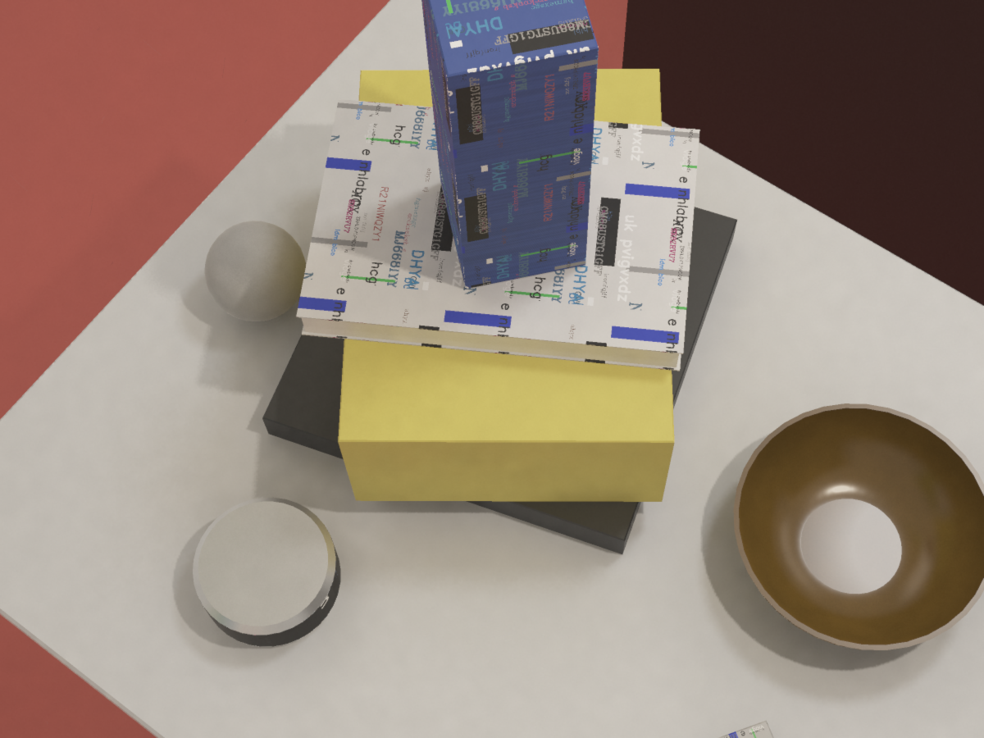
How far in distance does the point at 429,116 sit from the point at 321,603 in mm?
293

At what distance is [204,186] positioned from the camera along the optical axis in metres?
2.010

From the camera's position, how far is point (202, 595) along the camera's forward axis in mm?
903

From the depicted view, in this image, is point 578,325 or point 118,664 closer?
point 578,325

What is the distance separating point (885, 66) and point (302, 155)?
621 mm

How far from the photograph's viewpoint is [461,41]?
68.8 cm

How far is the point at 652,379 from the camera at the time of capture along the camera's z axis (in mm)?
859

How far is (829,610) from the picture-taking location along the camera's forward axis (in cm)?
91.6

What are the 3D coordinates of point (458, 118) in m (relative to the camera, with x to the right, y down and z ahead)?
(-0.015, -0.116, 0.711)

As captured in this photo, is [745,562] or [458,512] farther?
[458,512]

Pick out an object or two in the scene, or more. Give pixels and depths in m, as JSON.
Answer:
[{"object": "bowl", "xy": [863, 526], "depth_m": 0.942}, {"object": "box", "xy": [513, 131], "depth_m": 0.730}]

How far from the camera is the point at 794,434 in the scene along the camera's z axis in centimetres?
93.6

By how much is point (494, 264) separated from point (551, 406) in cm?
8.5

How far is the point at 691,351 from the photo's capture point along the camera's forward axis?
975mm

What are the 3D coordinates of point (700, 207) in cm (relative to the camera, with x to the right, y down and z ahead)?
(14.2, -10.9, 104.6)

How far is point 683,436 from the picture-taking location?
3.198 ft

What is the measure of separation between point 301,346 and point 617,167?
236mm
